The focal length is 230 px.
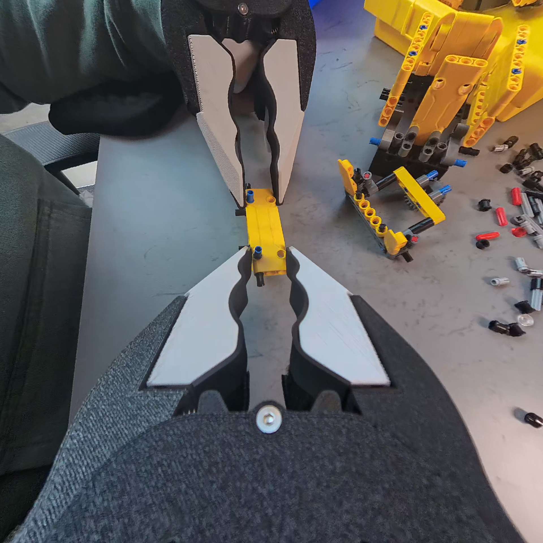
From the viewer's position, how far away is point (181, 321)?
0.267 feet

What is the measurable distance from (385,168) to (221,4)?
0.527 feet

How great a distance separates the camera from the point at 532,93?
0.594 ft

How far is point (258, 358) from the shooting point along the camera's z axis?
166 mm

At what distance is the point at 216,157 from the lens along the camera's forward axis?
0.16 m

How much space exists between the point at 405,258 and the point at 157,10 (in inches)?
11.32

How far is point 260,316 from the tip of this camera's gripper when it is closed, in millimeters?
55

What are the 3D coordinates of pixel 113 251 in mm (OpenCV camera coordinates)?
(-141, -18, 204)

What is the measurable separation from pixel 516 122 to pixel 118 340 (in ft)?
1.34

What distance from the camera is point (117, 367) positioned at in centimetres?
6.7

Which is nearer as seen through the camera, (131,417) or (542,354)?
(131,417)

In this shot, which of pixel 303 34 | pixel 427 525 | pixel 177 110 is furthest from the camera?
pixel 177 110

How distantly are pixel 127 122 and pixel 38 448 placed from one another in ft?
0.94

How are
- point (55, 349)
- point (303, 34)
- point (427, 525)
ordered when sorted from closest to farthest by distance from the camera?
point (427, 525), point (303, 34), point (55, 349)

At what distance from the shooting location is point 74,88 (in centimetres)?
24.4

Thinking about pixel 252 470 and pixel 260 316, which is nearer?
pixel 252 470

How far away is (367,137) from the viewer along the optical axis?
0.23 metres

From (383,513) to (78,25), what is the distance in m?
0.37

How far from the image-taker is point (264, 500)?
40 mm

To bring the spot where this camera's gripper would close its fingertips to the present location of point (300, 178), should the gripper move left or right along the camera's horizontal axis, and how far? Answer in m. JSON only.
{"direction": "right", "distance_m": 0.028}

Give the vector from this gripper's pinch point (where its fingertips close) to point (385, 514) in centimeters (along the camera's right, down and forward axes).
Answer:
(1.9, 5.6, -11.4)

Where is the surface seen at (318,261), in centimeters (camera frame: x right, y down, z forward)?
(3.9, -0.8, 18.8)

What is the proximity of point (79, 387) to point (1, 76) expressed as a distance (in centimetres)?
31.0

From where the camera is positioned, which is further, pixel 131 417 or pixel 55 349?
pixel 55 349

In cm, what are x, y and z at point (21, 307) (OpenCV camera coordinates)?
(-16.9, 2.4, 15.4)

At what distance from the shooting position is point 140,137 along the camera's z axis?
0.819ft

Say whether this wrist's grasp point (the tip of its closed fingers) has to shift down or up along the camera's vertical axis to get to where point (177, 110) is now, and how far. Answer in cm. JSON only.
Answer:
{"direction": "up", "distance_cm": 16.9}
